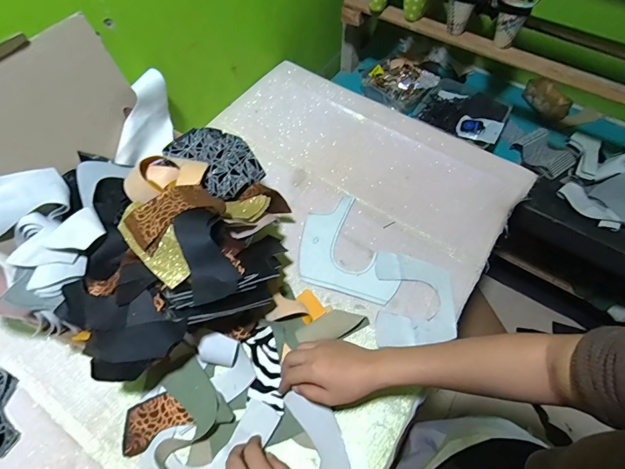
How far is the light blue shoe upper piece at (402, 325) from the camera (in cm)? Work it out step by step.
Opposite edges: (409, 256), (409, 346)
True span ~ 14.4 cm
Span in the image = 346 - 256 = 90 px
Focal length ~ 370 px
Distance from the camera = focal length * true span / span in the image = 370 * 14.4 / 90 = 59.2 cm
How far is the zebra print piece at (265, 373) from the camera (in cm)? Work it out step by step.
Opposite edges: (262, 324), (270, 407)
True span ~ 11.7 cm
Span in the image = sqrt((270 - 262)**2 + (407 - 324)**2) = 83 px
Distance from the camera = focal length * true span / span in the image = 370 * 11.7 / 83 = 52.2 cm
